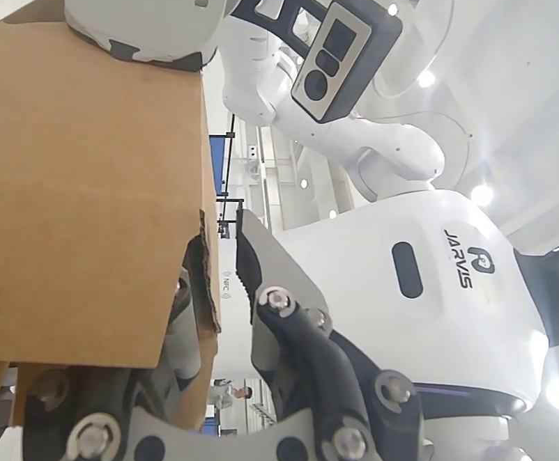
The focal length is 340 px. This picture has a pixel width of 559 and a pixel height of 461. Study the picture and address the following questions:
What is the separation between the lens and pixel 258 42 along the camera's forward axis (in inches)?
13.37

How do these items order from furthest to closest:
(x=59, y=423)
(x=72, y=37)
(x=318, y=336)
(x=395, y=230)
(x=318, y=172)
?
(x=318, y=172), (x=395, y=230), (x=72, y=37), (x=318, y=336), (x=59, y=423)

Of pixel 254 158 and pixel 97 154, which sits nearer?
pixel 97 154

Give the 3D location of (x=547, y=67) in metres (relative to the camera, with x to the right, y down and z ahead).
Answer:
(3.054, -1.850, 4.022)

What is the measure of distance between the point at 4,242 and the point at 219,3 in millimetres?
117

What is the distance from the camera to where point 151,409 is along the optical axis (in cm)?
6.8

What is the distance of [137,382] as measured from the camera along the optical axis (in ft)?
0.214

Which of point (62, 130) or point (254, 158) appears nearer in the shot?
point (62, 130)

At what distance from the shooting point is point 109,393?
61 mm

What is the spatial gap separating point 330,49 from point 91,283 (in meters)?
0.189

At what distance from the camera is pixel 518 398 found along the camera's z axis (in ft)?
1.324

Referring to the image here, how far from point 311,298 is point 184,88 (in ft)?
0.262

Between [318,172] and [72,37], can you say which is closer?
[72,37]

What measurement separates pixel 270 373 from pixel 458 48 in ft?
19.597

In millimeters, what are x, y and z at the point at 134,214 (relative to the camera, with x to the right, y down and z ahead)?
(-30, -3, 66)

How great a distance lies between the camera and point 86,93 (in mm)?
89

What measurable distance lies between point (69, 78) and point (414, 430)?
12.6 cm

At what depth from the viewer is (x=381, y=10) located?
184 millimetres

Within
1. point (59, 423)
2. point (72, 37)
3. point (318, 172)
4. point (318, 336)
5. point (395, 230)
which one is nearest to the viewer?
point (59, 423)

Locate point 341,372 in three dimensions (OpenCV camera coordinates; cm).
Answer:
(1.3, 3.0, 7.4)

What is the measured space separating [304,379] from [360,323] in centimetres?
35.0

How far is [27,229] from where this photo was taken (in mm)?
58

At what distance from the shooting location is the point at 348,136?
0.588 metres
